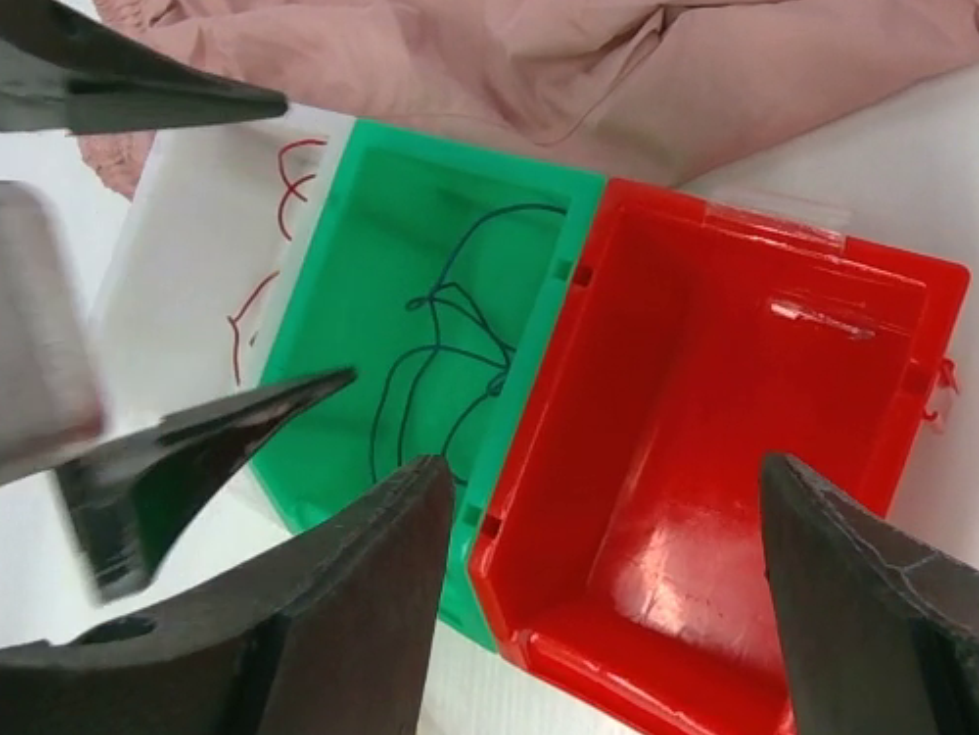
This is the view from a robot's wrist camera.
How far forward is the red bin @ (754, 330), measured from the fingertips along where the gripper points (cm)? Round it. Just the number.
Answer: 14
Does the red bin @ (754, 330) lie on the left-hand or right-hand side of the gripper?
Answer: right
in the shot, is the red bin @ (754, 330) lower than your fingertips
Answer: no
